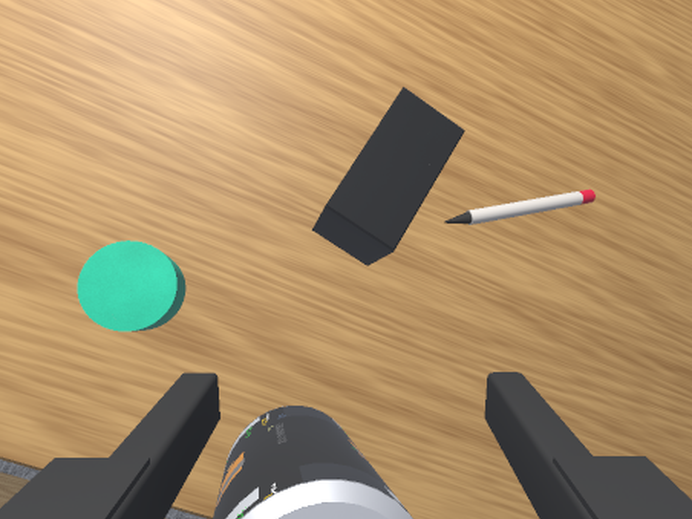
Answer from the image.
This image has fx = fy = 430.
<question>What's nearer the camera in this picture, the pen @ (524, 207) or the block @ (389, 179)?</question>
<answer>Going with the block.</answer>
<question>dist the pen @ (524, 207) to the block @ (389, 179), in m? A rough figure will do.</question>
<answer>That's roughly 0.11m.</answer>
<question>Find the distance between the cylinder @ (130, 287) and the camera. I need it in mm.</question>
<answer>About 202mm.</answer>
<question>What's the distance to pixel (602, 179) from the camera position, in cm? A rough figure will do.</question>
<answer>29cm or so.</answer>
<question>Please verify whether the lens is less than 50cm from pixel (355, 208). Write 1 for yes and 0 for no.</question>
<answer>1</answer>
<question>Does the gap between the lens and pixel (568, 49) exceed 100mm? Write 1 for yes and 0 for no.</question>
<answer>1</answer>
